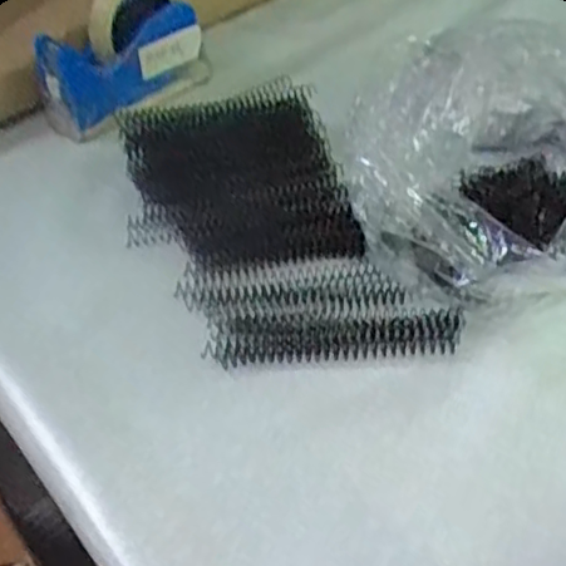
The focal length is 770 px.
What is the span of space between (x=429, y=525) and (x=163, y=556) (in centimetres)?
14.6

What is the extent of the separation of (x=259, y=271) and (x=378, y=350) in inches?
4.65

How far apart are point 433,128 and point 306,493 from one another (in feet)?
0.774

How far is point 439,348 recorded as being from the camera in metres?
0.516

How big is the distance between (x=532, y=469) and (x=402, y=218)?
16.4 centimetres

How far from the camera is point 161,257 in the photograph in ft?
1.924

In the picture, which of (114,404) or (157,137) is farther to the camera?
(157,137)

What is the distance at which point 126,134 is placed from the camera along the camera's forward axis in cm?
66.3

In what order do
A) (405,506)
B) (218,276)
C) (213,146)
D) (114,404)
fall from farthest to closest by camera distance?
(213,146)
(218,276)
(114,404)
(405,506)

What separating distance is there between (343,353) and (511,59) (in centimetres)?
22.1

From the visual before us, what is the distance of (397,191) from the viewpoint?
46.7 centimetres

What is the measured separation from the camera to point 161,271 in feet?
1.868

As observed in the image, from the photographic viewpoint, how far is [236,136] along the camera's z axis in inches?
25.69

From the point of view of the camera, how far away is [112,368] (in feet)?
1.589

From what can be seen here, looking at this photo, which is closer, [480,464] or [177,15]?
[480,464]

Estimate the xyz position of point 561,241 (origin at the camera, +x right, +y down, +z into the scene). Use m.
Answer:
(0.180, -0.026, 0.507)

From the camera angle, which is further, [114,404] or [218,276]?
[218,276]

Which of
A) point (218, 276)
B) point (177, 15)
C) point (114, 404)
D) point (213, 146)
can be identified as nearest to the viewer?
point (114, 404)

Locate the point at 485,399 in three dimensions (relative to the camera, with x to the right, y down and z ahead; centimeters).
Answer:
(12.6, 7.3, 48.3)

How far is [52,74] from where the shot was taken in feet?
2.269

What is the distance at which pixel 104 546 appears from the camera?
1.412ft

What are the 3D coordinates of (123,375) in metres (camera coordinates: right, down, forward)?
(-0.101, 0.059, 0.485)

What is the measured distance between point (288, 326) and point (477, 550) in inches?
7.87
